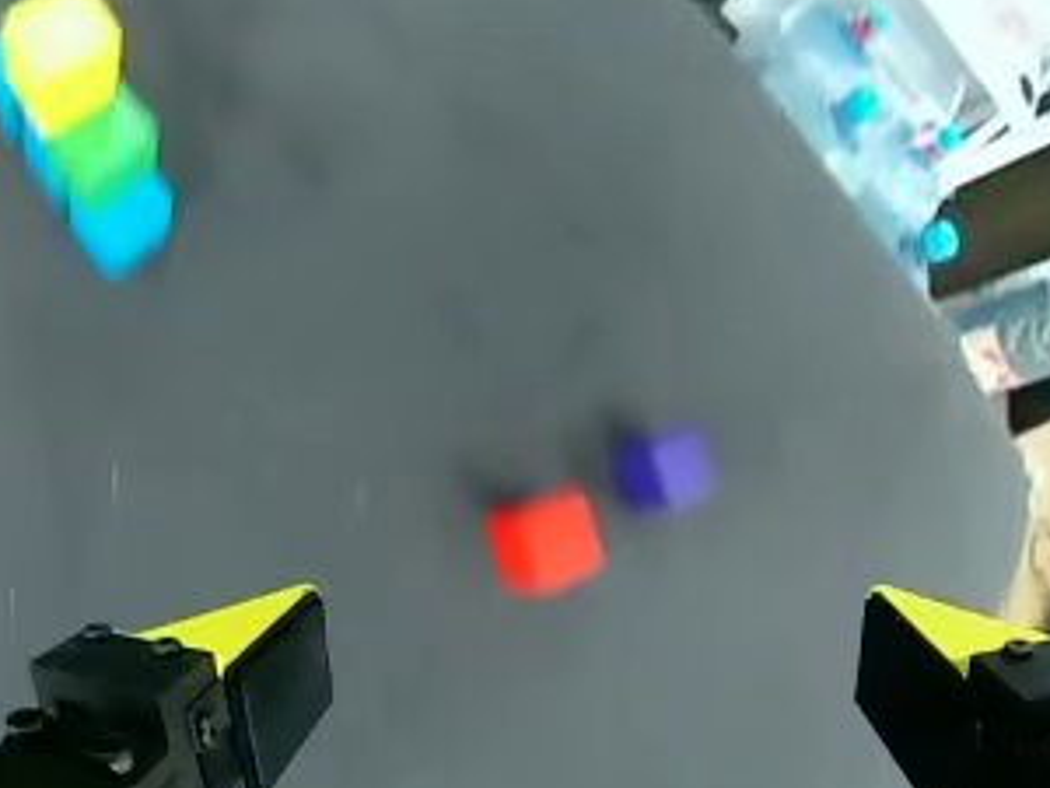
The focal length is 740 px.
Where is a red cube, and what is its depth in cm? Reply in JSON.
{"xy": [547, 548], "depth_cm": 27.9}
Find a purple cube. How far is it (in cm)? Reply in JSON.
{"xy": [663, 471], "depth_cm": 32.0}
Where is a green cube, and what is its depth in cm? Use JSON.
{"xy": [96, 155], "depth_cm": 18.9}
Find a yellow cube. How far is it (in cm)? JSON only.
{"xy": [57, 33], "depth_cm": 16.2}
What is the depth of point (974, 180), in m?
1.66
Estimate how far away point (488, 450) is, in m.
0.31
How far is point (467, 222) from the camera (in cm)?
33.4
